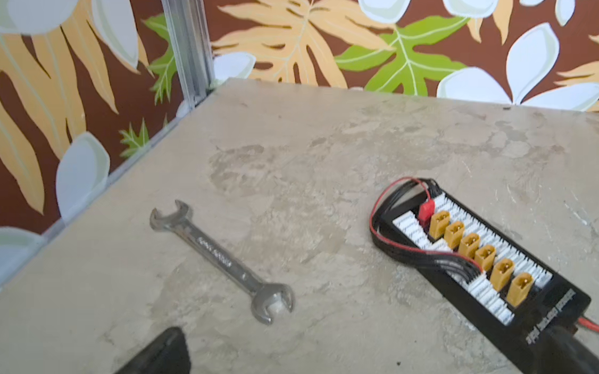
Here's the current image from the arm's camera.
Between the spot at (582, 91) and the spot at (562, 226), the one more in the foreground is the spot at (562, 226).
The spot at (158, 356) has a depth from the camera of 98mm.
The spot at (28, 165) sits deeper in the scene than the spot at (474, 289), by 134mm.
Relative to the camera, the spot at (205, 188) sits at a depth of 354mm.
The spot at (382, 294) appears at a camera distance of 250mm.
The estimated distance from the spot at (382, 294) to the spot at (28, 165) is 321mm.
